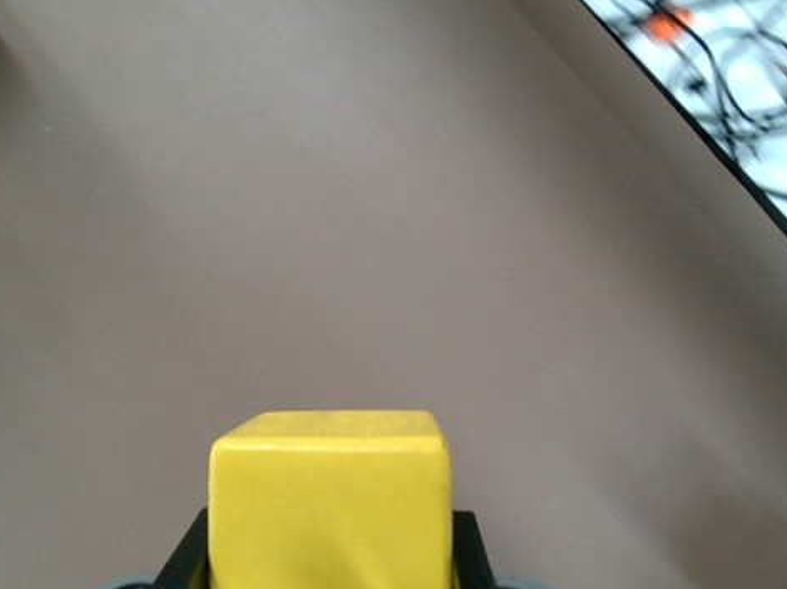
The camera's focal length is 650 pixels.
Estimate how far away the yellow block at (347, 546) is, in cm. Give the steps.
Actual size ≈ 5.1 cm
Opposite edges: (210, 546), (451, 546)
Size in pixels = 451 - 210 = 241 px
Depth = focal length · actual size / size in pixels = 650 · 5.1 / 241 = 13.8 cm
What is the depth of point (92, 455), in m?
0.581
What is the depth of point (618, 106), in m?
0.553
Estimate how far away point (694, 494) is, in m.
0.571
